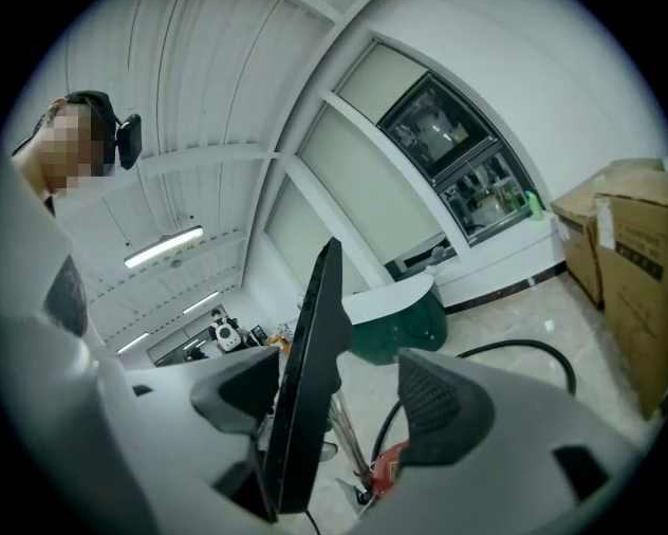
Prompt: Quick sanity check: the point at (x=375, y=346) more than 3 feet out from the camera? Reply YES or NO.
Response: YES

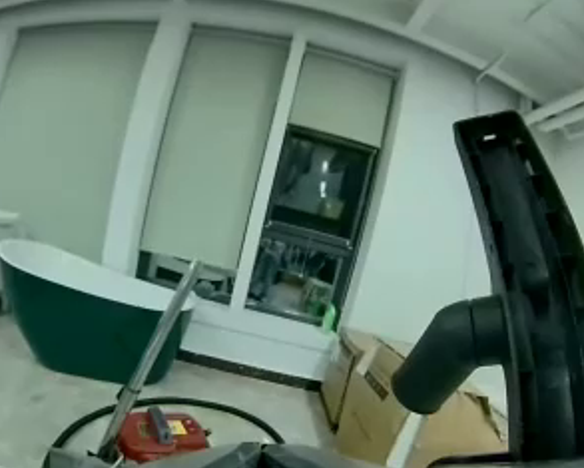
Prompt: Quick sanity check: the point at (x=204, y=411) more than 9 feet out from the camera? Reply YES or NO.
Response: NO

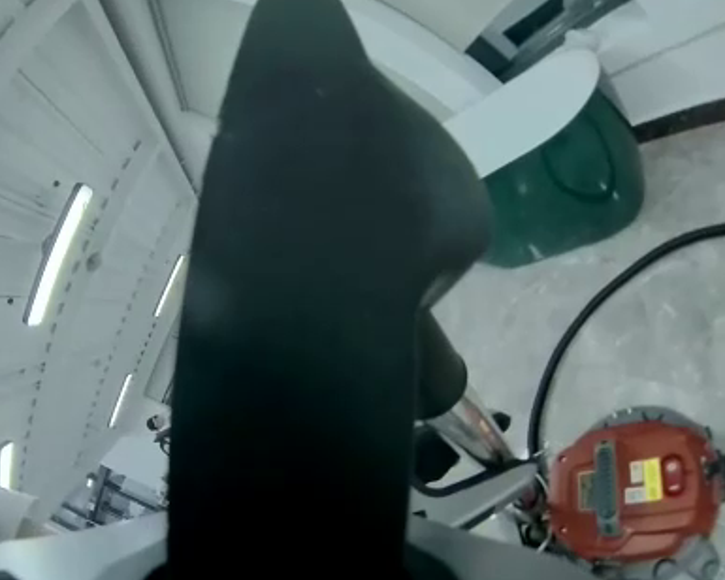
Prompt: Quick sanity check: the point at (x=93, y=449) more than 5 feet out from the camera? Reply YES or NO.
Response: YES

